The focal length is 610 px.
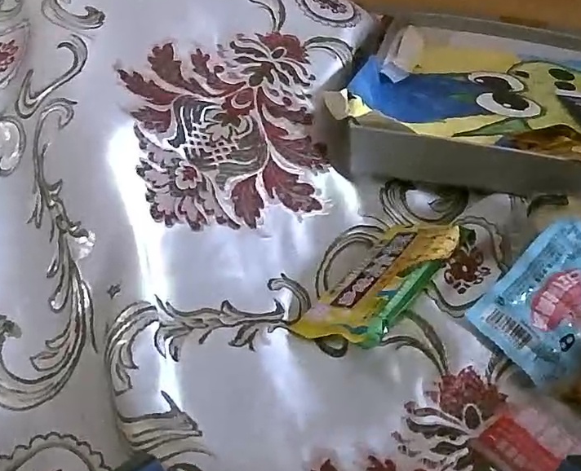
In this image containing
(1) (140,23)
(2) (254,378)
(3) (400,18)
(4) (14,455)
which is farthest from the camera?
(3) (400,18)

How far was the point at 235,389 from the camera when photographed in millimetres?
267

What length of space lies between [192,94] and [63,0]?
136 mm

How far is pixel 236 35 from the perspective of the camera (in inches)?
17.45

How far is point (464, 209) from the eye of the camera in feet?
1.268

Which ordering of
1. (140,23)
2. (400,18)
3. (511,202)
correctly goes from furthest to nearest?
1. (400,18)
2. (140,23)
3. (511,202)

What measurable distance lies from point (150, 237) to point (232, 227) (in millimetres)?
59

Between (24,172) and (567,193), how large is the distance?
335mm

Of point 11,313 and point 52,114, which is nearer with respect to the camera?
point 11,313

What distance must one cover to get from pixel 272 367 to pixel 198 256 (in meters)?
0.084

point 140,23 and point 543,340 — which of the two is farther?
point 140,23

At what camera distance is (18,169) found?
344 millimetres

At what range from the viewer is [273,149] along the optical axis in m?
0.391

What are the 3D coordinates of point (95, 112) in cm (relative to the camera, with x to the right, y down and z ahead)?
(-11.7, -7.5, 34.5)

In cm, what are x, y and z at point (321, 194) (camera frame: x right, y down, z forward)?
(2.0, -2.7, 39.1)

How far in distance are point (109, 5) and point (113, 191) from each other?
197mm

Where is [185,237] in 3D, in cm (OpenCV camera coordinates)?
(-6.0, 0.0, 34.1)

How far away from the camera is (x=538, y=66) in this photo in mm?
533

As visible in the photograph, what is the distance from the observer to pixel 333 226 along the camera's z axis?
0.386 metres

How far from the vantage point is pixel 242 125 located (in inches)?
15.58

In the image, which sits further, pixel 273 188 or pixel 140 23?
pixel 140 23

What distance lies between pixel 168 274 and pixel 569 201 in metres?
0.233

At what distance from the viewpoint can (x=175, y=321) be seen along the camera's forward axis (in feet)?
0.961
